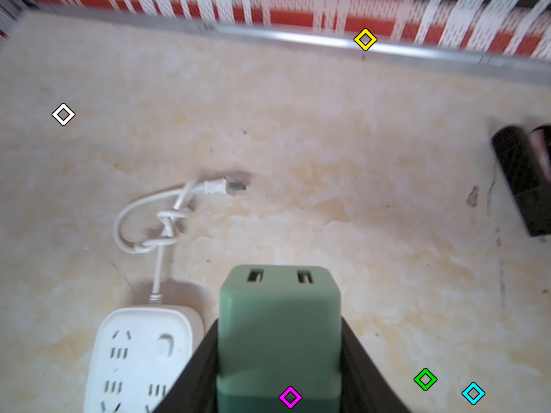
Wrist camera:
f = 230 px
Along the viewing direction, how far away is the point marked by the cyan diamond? The depth is 20.3 cm.
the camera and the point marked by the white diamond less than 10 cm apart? No.
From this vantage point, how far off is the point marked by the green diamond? The camera is 20.9 cm from the point marked by the green diamond.
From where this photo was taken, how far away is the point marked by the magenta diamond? About 7.4 cm.
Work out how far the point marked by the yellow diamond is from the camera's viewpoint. 33.7 cm.
